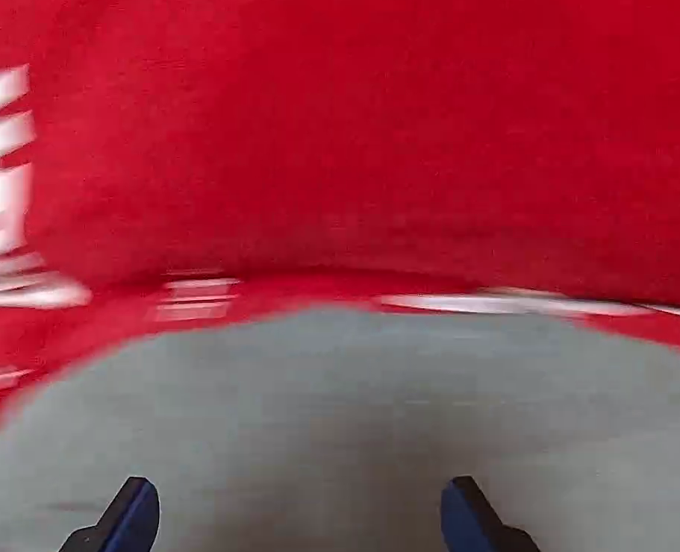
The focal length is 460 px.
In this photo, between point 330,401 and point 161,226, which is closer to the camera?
point 330,401

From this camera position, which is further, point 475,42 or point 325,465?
point 475,42

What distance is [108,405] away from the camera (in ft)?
0.786

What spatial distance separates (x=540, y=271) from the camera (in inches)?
10.82

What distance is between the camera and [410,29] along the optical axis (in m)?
0.226

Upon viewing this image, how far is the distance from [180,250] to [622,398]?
298 mm

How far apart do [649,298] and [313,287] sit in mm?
245

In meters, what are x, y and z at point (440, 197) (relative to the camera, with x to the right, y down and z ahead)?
(0.057, -0.046, 0.255)

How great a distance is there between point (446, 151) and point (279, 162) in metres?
0.096

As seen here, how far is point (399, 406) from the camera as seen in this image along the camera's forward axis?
0.732 ft

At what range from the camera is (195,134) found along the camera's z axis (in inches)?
10.59

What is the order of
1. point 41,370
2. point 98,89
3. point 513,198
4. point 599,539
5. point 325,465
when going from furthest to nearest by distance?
point 41,370 > point 98,89 > point 513,198 > point 325,465 > point 599,539

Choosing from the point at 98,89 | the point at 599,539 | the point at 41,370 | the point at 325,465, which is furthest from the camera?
the point at 41,370

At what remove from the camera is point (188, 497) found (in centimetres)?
18.4

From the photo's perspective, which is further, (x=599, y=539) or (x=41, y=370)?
(x=41, y=370)

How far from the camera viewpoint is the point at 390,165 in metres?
0.253

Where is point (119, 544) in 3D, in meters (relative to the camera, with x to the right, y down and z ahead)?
(-0.047, 0.055, 0.077)

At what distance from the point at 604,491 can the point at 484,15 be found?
0.243 metres

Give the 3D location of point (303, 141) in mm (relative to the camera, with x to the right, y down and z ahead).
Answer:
(-20, -78, 258)

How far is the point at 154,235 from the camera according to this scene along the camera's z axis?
30.7cm

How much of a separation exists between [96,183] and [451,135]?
0.791 feet

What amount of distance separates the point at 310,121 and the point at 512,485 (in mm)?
214

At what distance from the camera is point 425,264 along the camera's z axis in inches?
11.53
